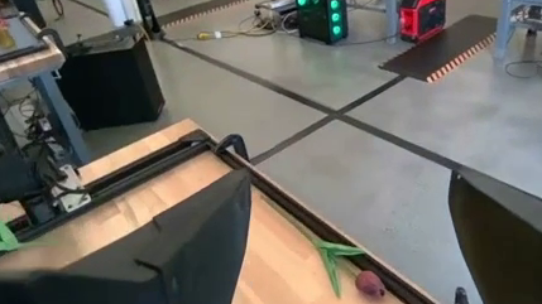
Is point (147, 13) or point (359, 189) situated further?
point (147, 13)

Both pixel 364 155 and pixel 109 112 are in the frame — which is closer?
pixel 364 155

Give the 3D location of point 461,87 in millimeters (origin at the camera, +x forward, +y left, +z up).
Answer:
(2711, -1317, 443)

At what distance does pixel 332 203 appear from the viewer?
6.726 feet

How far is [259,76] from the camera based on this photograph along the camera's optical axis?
3406 millimetres

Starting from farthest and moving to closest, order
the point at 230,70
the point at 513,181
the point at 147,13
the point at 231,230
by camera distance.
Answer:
the point at 147,13 → the point at 230,70 → the point at 513,181 → the point at 231,230

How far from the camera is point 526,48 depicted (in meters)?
3.005

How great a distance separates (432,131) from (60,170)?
78.72 inches

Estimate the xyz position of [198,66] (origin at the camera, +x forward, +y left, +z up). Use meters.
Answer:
(3.808, 0.650, 0.791)

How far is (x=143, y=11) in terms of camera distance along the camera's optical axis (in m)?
4.602

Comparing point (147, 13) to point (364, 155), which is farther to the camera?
point (147, 13)

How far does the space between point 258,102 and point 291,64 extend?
0.647 m

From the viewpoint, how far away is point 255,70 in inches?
138.39

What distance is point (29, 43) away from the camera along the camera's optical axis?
210.4 centimetres

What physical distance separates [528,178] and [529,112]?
635mm

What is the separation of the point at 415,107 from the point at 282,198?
2030mm

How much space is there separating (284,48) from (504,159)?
7.513ft

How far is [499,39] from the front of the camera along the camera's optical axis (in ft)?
9.457

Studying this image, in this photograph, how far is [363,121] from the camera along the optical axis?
2591 millimetres

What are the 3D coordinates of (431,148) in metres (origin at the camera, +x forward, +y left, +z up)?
(2.256, -0.906, 0.021)

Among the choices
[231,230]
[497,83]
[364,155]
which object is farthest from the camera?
[497,83]

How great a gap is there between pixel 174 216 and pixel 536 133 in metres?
2.609

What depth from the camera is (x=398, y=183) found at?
6.817 ft
